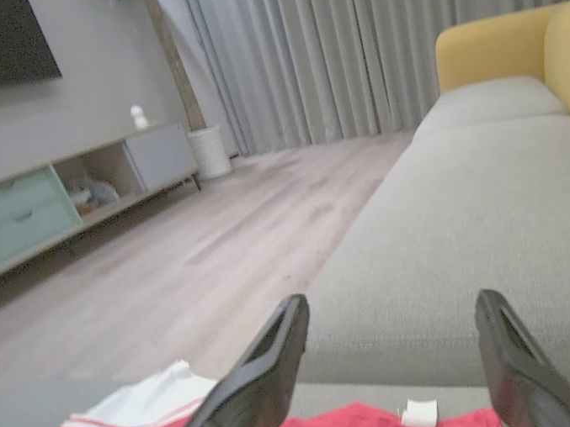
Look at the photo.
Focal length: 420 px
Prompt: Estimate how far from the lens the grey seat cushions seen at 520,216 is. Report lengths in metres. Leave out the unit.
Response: 0.58

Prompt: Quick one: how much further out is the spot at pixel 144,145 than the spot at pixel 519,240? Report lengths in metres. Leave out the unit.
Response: 2.29

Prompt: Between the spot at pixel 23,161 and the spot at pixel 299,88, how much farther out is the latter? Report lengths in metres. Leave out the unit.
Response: 1.19

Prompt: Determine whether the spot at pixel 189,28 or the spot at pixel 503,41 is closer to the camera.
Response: spot at pixel 503,41

